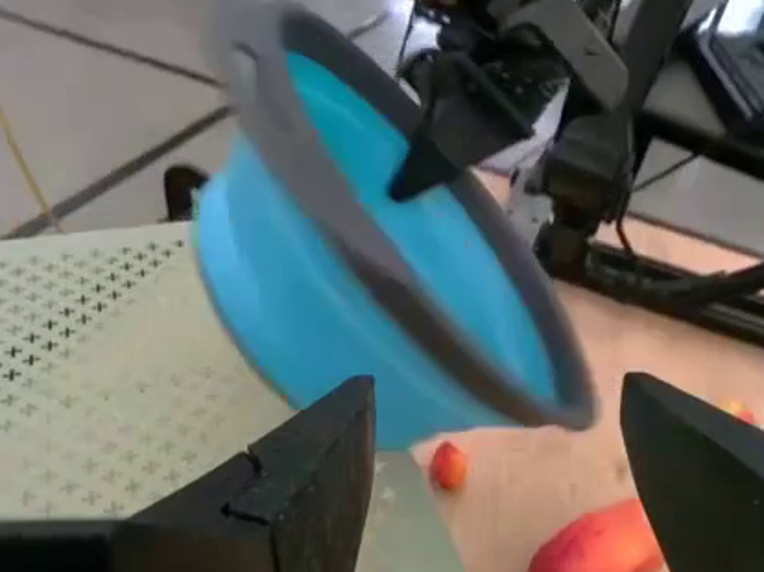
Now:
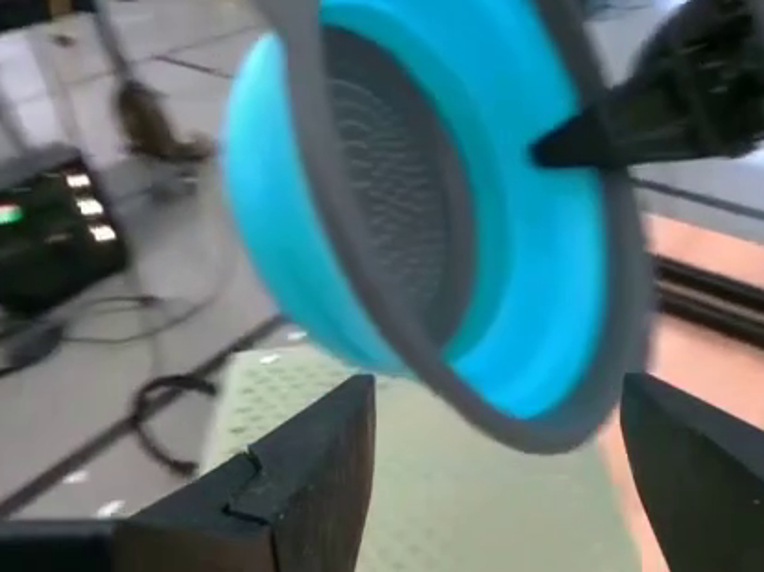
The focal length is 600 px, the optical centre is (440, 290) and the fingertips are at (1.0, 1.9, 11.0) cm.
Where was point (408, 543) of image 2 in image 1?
[161, 444]
